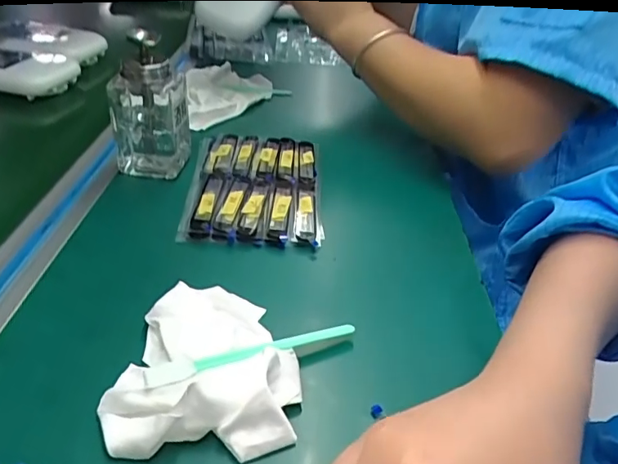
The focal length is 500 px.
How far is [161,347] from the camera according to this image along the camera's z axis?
0.281 metres

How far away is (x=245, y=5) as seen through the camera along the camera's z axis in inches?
21.17

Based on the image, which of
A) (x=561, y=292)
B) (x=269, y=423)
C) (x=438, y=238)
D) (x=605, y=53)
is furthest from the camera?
(x=438, y=238)

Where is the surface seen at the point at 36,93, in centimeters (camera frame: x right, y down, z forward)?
(-28.5, -14.5, 52.3)

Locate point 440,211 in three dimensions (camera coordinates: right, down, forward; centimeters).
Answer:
(14.9, -2.4, 56.7)

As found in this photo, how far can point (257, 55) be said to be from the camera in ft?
2.182

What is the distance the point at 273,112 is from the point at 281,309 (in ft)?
0.801

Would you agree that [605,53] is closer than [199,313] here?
No

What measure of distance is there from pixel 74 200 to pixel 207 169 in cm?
10.9

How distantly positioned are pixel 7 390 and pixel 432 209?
439mm

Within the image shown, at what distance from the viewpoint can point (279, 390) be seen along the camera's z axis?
0.842ft

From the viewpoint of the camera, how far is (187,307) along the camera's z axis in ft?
0.996

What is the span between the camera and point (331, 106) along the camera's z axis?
717 millimetres

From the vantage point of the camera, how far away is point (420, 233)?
576 mm

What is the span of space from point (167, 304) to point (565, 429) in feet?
0.711

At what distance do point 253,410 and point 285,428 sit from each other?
1.9 centimetres

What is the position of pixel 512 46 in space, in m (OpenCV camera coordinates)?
(0.152, -0.139, 0.373)

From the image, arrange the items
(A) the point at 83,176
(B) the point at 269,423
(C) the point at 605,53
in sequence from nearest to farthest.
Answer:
(B) the point at 269,423 < (C) the point at 605,53 < (A) the point at 83,176

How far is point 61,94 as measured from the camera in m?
0.544

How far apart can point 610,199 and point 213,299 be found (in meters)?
0.252

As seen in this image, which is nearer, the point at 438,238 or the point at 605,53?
the point at 605,53

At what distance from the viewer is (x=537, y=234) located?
12.58 inches

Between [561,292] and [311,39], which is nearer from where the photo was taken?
[561,292]
